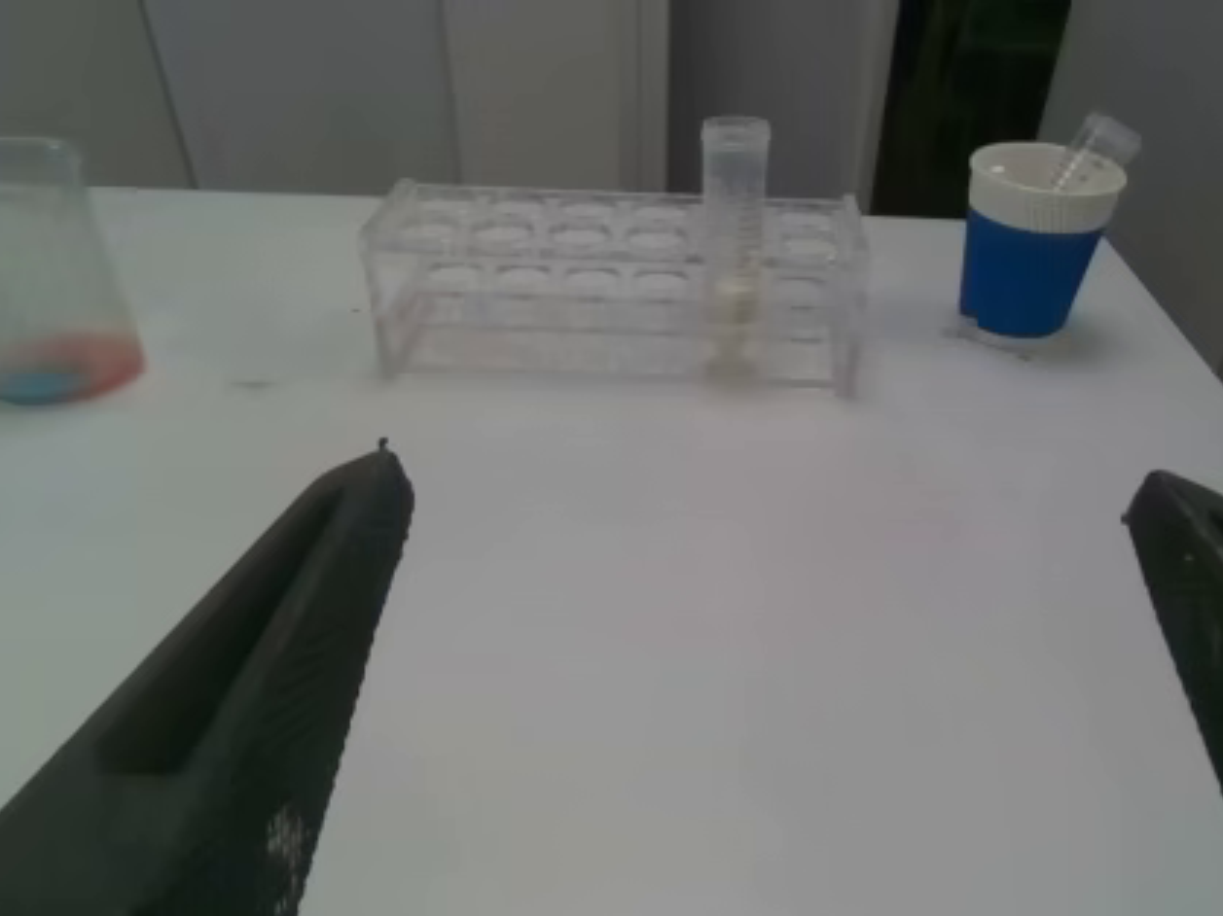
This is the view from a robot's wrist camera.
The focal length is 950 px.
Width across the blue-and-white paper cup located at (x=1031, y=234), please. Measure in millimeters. Looks like 64 mm.
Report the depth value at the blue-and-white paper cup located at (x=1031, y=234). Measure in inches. 18.6 in from the camera.
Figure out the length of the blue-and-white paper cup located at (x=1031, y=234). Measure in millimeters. Maybe 103 mm.
